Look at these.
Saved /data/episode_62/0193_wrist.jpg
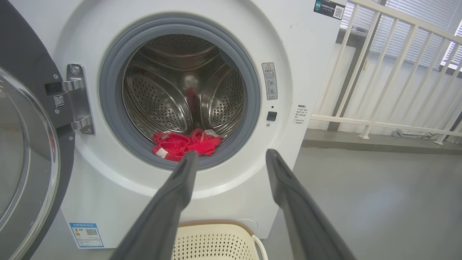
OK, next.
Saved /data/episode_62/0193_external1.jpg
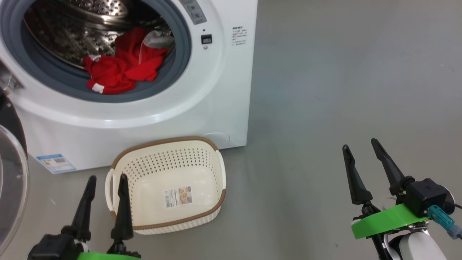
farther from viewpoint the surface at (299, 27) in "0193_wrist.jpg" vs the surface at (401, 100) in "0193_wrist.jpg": The surface at (401, 100) in "0193_wrist.jpg"
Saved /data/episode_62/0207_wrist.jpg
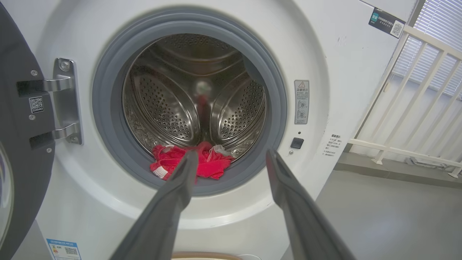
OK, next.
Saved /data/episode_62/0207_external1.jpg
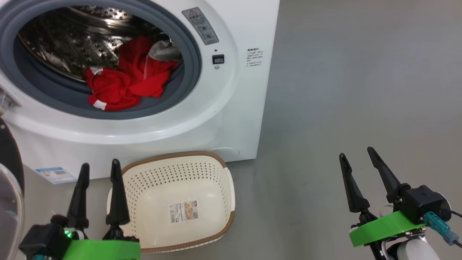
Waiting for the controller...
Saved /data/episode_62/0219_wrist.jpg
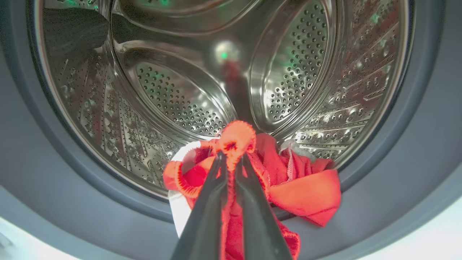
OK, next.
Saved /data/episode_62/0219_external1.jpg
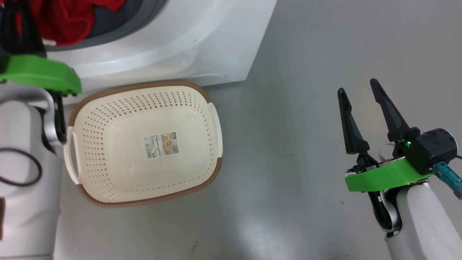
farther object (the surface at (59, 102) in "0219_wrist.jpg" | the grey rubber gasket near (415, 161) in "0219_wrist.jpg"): The surface at (59, 102) in "0219_wrist.jpg"
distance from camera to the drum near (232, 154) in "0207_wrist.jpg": 18.3 in
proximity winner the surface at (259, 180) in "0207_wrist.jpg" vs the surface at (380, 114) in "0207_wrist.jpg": The surface at (259, 180) in "0207_wrist.jpg"
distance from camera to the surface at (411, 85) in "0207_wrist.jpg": 50.8 in
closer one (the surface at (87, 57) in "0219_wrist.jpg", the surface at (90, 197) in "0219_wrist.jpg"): The surface at (90, 197) in "0219_wrist.jpg"
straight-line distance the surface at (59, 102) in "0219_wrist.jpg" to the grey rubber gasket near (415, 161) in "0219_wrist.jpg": 11.6 in
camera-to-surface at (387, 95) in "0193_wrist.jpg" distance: 57.5 in
